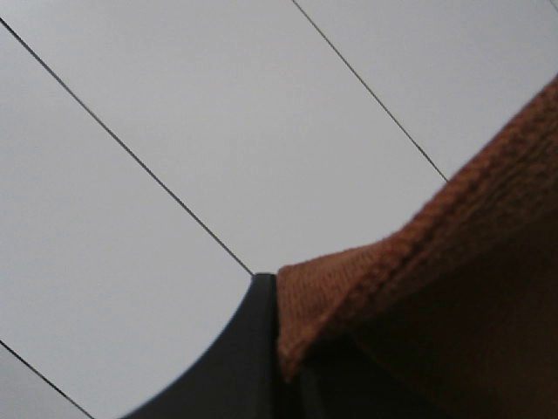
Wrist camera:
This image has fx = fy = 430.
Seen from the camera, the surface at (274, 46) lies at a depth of 25.8 inches.
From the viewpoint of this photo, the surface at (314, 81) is 26.6 inches away.
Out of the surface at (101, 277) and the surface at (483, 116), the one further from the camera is the surface at (483, 116).
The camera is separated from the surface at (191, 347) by 26.6 inches.
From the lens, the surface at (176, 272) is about 25.9 inches away.
